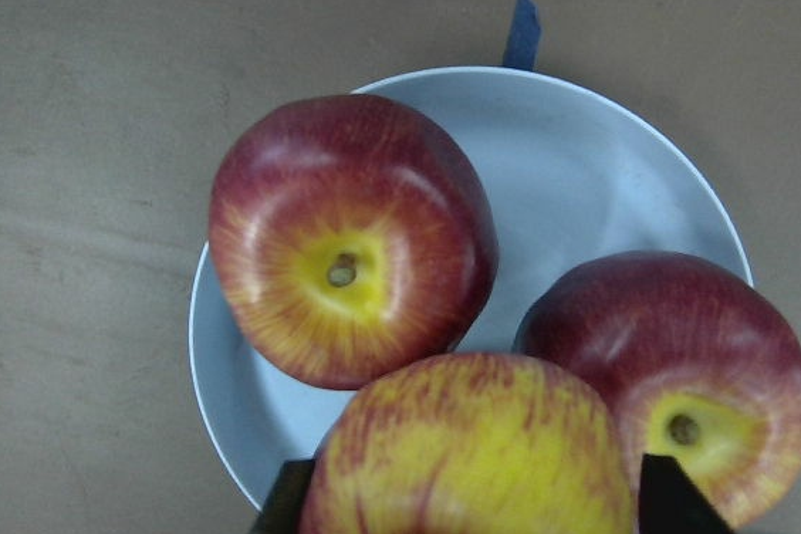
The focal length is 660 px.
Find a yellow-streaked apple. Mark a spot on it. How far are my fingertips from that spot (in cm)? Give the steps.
Where the fingertips would meet: pixel (476, 485), depth ≈ 16.0 cm
Yellow-streaked apple: pixel (470, 469), depth ≈ 11.6 cm
Ahead = object depth - fingertip depth = 11.6 - 16.0 = -4.4 cm
Right of the fingertips ≈ -0.4 cm
Down from the fingertips ≈ -1.9 cm
Straight-line distance = √(ahead² + right² + down²) = √((-4.4)² + (-0.4)² + (-1.9)²) = 4.8 cm
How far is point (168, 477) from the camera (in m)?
0.254
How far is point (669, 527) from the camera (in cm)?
13.4
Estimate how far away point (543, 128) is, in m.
0.205
